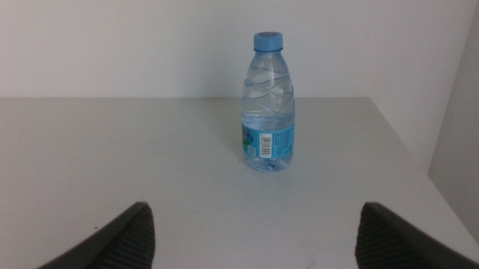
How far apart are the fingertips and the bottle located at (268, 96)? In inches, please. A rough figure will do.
Around 10 inches to the bottle located at (268, 96).
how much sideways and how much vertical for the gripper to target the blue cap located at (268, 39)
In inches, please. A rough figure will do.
Move the gripper 1 inch right and 2 inches up.
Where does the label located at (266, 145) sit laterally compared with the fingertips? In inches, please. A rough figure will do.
Probably 1 inch right.
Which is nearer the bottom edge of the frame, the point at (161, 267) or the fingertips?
The point at (161, 267) is closer to the bottom edge than the fingertips.
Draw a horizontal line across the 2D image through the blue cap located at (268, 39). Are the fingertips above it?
No.
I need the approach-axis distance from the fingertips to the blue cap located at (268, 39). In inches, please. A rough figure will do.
10 inches from the fingertips.
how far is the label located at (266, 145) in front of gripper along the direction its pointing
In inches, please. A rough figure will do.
10 inches or so.
